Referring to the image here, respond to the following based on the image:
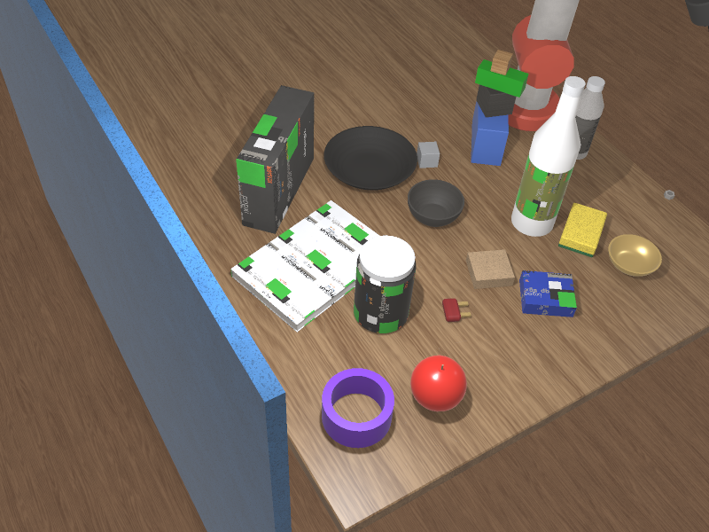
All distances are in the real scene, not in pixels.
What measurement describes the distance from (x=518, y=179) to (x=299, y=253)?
456 mm

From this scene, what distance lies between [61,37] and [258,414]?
58.3 cm

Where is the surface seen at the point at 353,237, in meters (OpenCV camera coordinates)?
(-0.002, -0.049, 1.344)

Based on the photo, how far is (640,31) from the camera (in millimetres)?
3054

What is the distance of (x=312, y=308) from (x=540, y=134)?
0.46 metres

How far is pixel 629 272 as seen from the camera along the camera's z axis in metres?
1.31

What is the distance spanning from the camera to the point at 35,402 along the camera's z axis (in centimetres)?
189.1

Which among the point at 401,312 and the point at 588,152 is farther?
the point at 588,152

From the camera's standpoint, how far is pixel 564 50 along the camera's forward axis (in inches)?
56.88

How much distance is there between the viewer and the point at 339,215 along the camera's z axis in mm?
1377

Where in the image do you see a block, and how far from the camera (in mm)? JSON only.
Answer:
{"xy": [494, 102], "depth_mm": 1444}

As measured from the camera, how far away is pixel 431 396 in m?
1.11

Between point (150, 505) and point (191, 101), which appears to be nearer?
point (191, 101)

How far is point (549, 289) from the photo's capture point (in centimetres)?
127.9

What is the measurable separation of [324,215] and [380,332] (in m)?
0.26

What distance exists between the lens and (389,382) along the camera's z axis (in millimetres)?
1182

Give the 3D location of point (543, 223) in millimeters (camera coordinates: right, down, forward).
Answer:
(328, -73, 1368)

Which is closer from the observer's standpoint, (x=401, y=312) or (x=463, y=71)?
(x=401, y=312)
